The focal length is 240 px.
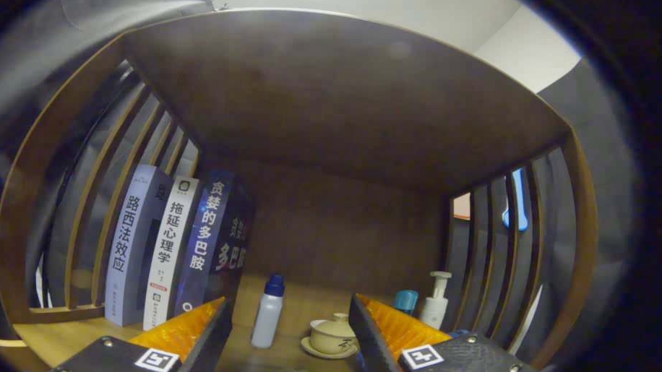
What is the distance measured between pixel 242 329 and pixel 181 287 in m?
0.178

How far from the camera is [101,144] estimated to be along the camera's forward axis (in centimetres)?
34.3

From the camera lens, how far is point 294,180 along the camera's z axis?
44.5 centimetres

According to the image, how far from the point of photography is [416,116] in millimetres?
265

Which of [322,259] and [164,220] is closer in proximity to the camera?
[164,220]

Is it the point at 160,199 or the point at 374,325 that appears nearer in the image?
the point at 374,325

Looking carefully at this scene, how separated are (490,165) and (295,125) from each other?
0.312 meters

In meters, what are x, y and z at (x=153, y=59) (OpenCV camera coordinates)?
(-0.197, -0.186, 0.181)

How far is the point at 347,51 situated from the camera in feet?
0.620

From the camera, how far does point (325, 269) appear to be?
390 mm

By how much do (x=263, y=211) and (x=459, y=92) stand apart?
0.373m

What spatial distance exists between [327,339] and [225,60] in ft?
1.356

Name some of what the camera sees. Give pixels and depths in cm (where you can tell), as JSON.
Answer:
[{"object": "small bottle", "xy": [267, 313], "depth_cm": 26.1}, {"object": "wooden worktop", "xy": [63, 341]}, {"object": "lidded cup", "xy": [332, 336], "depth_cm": 25.6}]

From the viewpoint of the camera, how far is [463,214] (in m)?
0.426

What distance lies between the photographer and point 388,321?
100mm

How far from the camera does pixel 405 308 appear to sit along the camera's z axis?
30.4 centimetres

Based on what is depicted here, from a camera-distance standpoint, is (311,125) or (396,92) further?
(311,125)

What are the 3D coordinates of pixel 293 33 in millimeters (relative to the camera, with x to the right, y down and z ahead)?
(-26, -162, 171)
